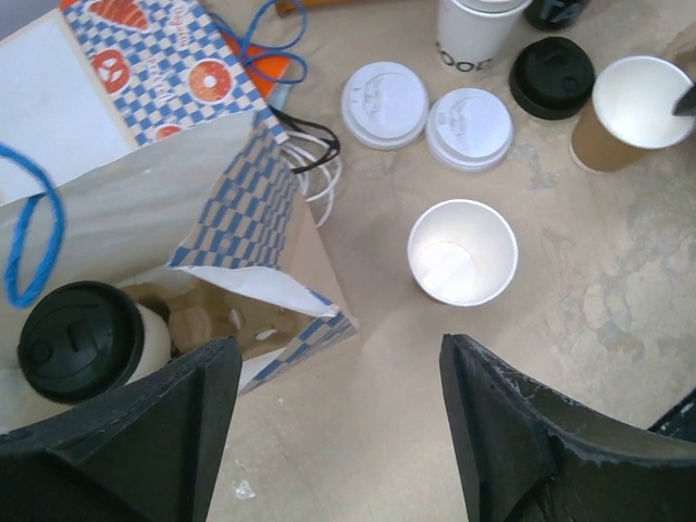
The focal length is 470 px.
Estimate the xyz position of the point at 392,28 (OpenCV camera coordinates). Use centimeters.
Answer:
(5.0, -26.1, 52.4)

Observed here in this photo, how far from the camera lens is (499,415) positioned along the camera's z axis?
9.7 cm

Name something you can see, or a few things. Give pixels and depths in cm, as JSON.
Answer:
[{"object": "takeout coffee", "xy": [81, 340], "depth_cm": 32.5}, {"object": "open paper bag", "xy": [115, 207], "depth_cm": 27.5}]

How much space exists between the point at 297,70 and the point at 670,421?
20.23 inches

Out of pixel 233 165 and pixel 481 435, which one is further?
pixel 233 165

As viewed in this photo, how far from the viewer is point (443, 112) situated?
47.1cm

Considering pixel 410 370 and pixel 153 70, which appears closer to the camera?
pixel 410 370

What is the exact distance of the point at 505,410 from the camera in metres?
0.094

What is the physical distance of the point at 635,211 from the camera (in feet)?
1.538

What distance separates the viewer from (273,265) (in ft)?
1.126

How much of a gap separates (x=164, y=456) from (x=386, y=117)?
42.7 centimetres

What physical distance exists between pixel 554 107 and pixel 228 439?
46.2 centimetres

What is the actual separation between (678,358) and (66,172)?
2.063 ft

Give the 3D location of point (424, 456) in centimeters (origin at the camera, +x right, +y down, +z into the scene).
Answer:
(7.1, 17.9, 42.4)

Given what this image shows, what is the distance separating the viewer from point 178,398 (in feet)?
0.344

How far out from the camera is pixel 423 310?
0.454 metres

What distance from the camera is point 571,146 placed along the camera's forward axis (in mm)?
485
